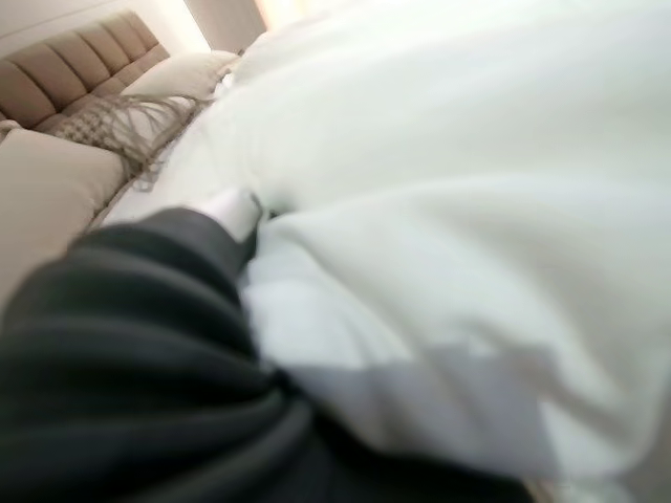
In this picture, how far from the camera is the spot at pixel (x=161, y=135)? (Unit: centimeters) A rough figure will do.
99 cm.

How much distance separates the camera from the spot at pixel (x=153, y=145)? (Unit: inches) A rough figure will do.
37 in.

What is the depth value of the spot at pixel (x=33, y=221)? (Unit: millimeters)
667 mm.

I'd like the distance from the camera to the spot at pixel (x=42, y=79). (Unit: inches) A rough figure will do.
42 in.

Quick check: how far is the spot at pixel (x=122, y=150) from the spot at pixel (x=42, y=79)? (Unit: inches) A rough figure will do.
20 in.

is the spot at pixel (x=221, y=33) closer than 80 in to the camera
No.

